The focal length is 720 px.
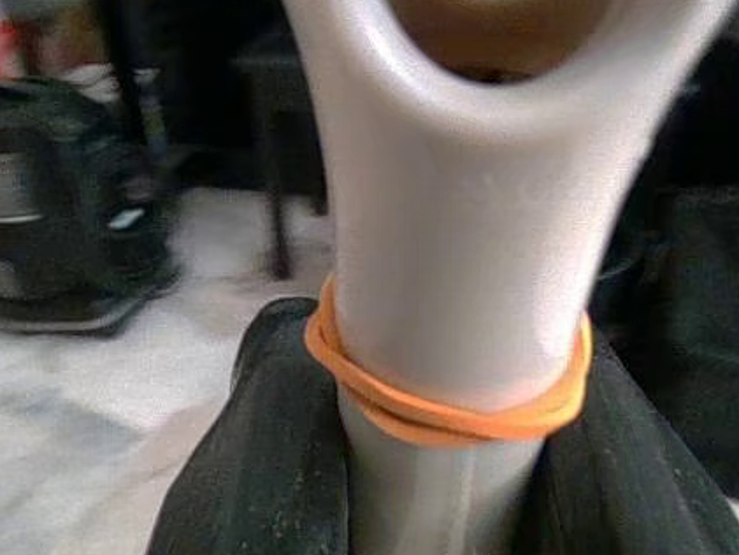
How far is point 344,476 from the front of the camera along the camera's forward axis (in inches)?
2.60

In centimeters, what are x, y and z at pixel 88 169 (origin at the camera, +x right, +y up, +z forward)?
(-42.4, 16.3, 107.9)

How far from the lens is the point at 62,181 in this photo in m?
1.076

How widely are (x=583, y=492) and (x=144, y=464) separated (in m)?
1.030

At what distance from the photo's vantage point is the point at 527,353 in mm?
59

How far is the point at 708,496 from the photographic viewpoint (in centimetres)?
6.0

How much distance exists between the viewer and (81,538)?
0.916 metres

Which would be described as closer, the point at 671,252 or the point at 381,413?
the point at 381,413

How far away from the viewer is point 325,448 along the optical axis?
6.5 cm

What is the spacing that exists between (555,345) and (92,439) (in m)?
1.090

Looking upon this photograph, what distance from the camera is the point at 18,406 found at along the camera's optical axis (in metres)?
1.094

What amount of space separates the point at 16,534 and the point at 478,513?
1.020 meters

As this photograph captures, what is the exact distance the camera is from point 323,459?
0.211 ft

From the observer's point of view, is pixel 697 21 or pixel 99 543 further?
pixel 99 543

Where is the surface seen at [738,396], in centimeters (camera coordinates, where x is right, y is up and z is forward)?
(45.2, -14.5, 86.7)

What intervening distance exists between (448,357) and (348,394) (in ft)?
0.037
